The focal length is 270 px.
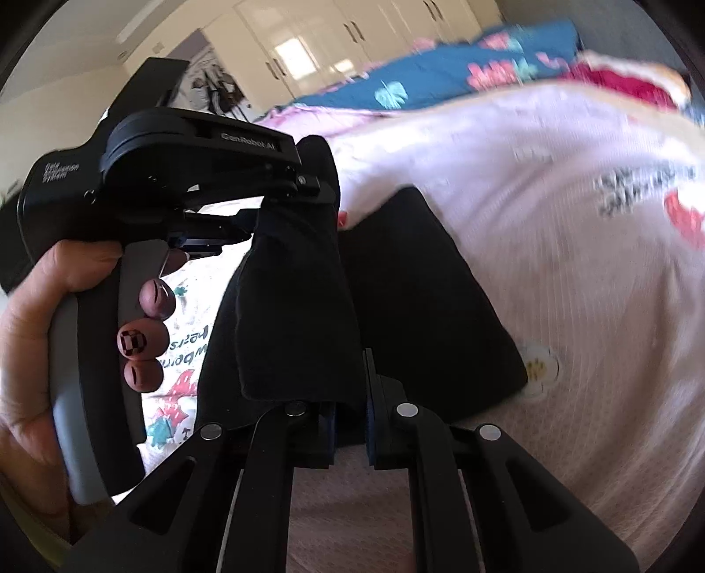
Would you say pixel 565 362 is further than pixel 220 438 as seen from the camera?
Yes

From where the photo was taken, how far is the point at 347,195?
397 mm

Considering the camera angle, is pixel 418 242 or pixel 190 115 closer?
pixel 190 115

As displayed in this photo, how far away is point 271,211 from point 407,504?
16.5cm

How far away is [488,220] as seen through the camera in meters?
0.219

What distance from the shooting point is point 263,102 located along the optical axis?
2.062 metres

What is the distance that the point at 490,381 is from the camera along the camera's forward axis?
114 millimetres

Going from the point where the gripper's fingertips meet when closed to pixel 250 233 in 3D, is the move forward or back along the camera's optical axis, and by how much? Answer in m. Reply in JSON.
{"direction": "forward", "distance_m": 0.049}

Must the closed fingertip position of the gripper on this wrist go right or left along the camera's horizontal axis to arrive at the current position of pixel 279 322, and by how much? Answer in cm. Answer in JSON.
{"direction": "left", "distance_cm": 2.8}

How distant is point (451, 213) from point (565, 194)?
4.93 inches

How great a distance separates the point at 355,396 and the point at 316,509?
83 millimetres

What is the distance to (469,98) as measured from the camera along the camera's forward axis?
637 millimetres

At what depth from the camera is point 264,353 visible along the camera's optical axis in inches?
3.65

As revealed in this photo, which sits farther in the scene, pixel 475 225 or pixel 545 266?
pixel 475 225

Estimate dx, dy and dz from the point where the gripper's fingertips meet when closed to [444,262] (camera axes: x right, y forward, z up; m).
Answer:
(0.063, 0.047, 0.055)

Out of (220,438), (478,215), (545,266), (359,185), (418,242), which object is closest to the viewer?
(220,438)

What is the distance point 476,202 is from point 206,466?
0.928ft

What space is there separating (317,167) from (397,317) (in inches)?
4.56

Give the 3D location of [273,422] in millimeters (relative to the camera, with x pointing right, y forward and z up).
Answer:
(-23, 72, -40)

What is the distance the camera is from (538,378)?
107 mm

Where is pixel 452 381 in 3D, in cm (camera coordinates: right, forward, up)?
(5.1, 12.5, -4.7)

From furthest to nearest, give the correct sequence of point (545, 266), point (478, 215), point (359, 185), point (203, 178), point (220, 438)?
point (359, 185), point (478, 215), point (545, 266), point (203, 178), point (220, 438)

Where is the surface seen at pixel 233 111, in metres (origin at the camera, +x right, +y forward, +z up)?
(-1.425, 2.526, 2.163)

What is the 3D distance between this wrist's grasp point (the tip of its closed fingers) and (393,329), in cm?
4.5

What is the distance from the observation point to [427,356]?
0.142 meters

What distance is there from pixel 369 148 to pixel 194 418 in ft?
1.804

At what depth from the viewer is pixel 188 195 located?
98mm
